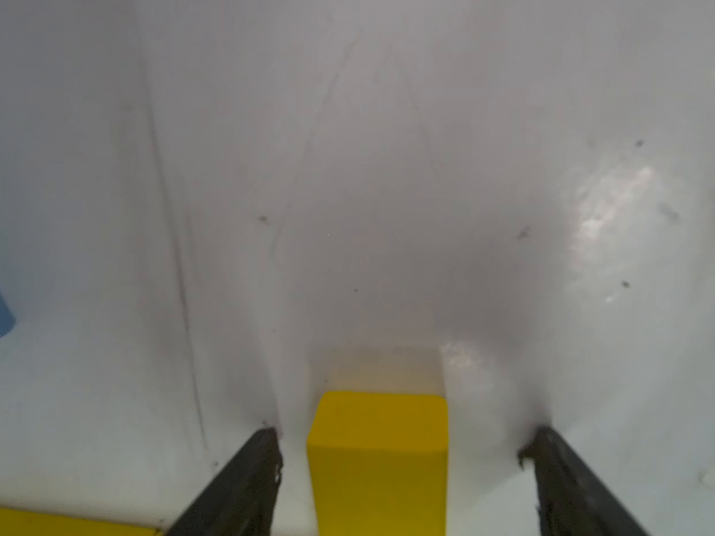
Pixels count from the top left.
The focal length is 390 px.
From the viewpoint of this photo, the point at 511,190 is 2.7 inches away.
The short yellow block at pixel 380,473 is at a depth of 3.2 inches.
The distance of the point at 175,449 from the short yellow block at pixel 380,473 is about 2.6 inches.
